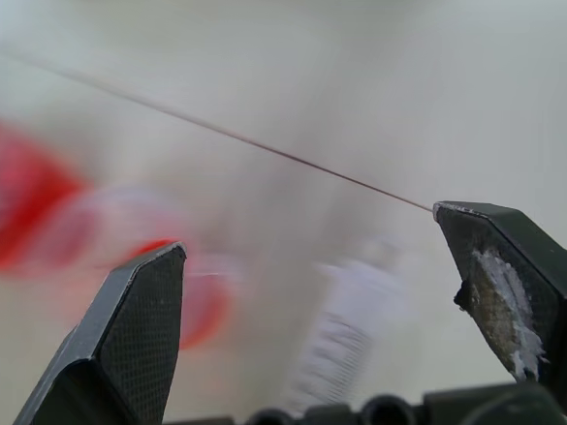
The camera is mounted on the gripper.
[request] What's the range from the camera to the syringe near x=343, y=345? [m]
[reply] approx. 0.198 metres
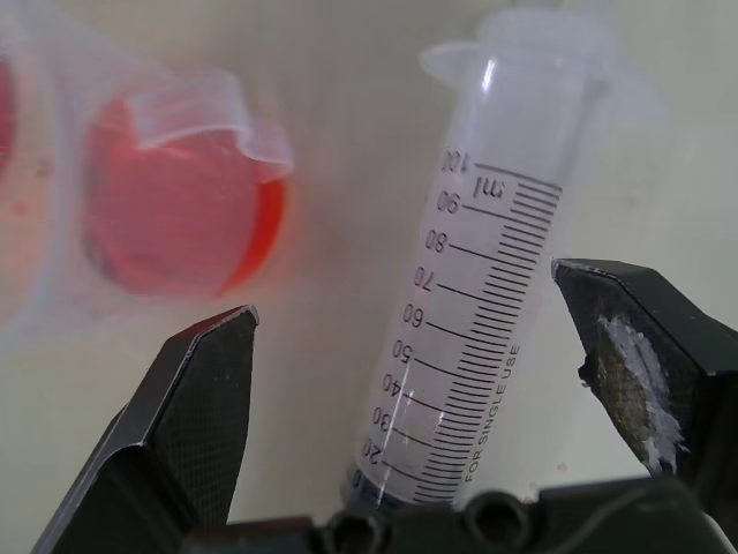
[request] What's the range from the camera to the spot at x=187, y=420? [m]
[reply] approx. 0.068 metres
